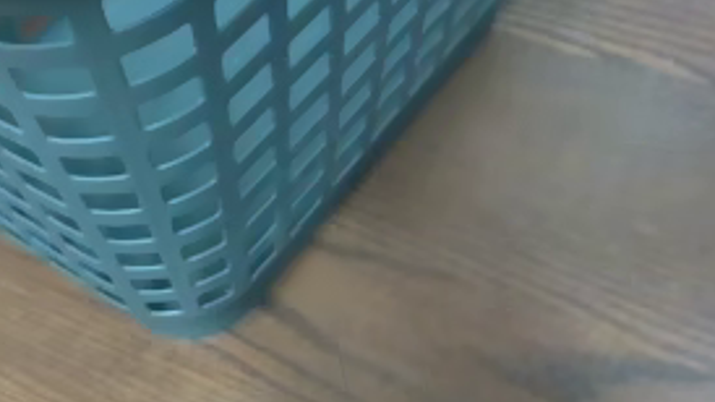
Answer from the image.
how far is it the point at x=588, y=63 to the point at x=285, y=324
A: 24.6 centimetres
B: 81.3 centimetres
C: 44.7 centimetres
A
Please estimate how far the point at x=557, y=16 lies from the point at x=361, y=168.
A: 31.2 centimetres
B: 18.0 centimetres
B
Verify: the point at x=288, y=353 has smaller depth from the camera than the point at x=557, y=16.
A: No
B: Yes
B
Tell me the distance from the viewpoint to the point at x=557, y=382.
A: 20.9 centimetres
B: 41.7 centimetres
B
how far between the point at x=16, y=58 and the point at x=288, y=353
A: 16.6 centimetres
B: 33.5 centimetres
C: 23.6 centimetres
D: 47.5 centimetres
C
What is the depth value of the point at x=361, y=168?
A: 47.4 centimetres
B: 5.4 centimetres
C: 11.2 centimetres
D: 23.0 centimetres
A
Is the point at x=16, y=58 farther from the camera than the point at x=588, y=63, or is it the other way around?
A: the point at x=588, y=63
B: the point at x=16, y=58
A
